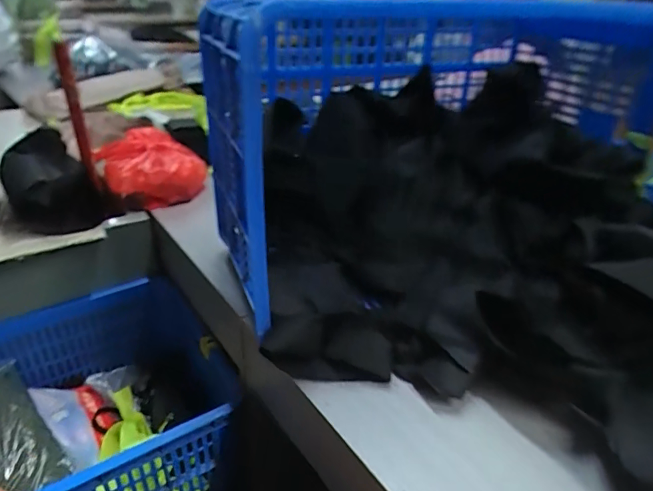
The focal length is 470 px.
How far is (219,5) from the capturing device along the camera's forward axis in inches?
23.13

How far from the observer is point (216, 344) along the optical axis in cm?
80.4

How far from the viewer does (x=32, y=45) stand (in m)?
1.91

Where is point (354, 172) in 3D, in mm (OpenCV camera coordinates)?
(42, -108, 689)

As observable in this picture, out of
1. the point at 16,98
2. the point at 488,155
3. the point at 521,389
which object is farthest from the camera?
the point at 16,98

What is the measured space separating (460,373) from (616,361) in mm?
164

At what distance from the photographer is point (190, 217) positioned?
89.6cm

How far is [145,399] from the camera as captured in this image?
39.71 inches

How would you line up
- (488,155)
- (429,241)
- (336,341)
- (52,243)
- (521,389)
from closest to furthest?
(521,389)
(336,341)
(429,241)
(488,155)
(52,243)

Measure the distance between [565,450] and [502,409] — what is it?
7.2cm

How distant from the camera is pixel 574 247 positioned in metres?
0.61

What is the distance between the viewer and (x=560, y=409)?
0.54 metres

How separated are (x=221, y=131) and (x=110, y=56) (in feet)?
4.53

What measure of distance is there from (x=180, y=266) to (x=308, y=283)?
306 mm

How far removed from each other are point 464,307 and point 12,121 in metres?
1.78

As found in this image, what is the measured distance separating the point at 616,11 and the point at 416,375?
2.021 ft

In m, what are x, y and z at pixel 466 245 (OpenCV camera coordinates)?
(0.188, 0.000, 0.625)

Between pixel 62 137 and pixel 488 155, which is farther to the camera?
pixel 62 137

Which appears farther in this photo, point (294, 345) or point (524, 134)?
point (524, 134)

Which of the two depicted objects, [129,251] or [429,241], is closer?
[429,241]

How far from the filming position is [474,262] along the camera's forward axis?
24.35 inches

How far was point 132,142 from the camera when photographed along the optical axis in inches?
40.28

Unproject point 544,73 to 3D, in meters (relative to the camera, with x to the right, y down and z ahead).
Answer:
(0.372, -0.293, 0.795)
